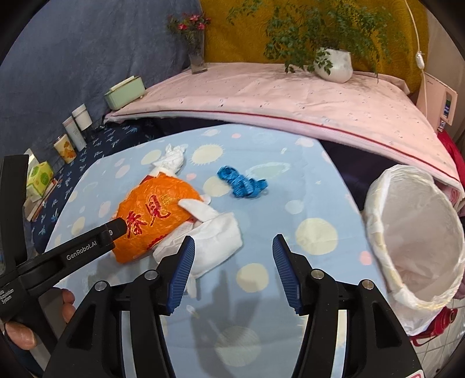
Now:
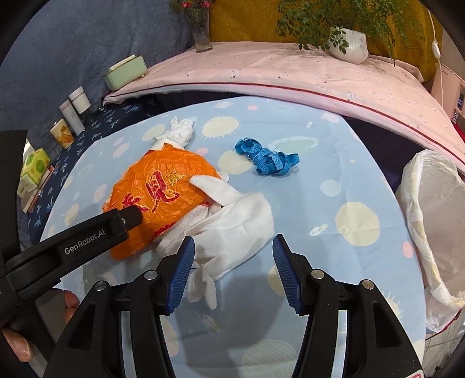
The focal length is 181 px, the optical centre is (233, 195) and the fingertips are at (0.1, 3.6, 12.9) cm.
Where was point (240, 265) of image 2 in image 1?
[216, 267]
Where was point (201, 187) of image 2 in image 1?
[186, 208]
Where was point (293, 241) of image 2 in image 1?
[260, 249]
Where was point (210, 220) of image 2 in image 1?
[193, 233]
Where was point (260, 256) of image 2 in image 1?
[232, 261]
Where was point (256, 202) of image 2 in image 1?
[227, 219]
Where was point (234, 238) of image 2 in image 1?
[209, 246]
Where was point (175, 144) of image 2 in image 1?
[168, 171]
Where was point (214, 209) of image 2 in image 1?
[197, 224]
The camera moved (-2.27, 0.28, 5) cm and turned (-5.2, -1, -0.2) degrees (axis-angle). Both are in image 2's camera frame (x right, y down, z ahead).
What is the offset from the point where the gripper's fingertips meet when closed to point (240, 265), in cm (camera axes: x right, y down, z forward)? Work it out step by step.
Match in image 1: (216, 267)
Lens distortion: too large to triangulate
Depth ≈ 15.0 cm
Right of the camera ≈ 0.6 cm
Down from the camera ≈ 6.2 cm
From the fingertips = (right, down, depth) − fingertips = (0.6, 6.2, 15.0) − (0.1, 3.6, 12.9) = (0.5, 2.6, 2.1) cm
Would closing now pinch that exact spot? no
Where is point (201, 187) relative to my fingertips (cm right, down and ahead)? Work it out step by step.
Match in image 1: (186, 208)
Lens distortion: small
Without the rotation = (186, 208) rotated by (5.2, 1, 0.2) degrees = (189, 191)
Parallax in x = 189 − 201 = -12 px
Pixels from centre = 189 − 233 = -44 px
Depth = (focal length × move right − pixels from centre × move ahead) ÷ parallax = (181 × (-2.27) − (-44) × 5) ÷ (-12) = (-410.87 − (-220)) ÷ (-12) = -190.87 ÷ (-12) = 15.9 cm
Right of the camera = (x − centre x) × depth ÷ focal length = (201 − 233) × 15.9 ÷ 181 = -2.8 cm
Down from the camera = (y − centre y) × depth ÷ focal length = (187 − 195) × 15.9 ÷ 181 = -0.7 cm
From the fingertips = (right, down, depth) − fingertips = (-2.8, -0.7, 15.9) − (0.1, 3.6, 12.9) = (-2.9, -4.3, 3.0) cm
Would closing now pinch that exact spot? no
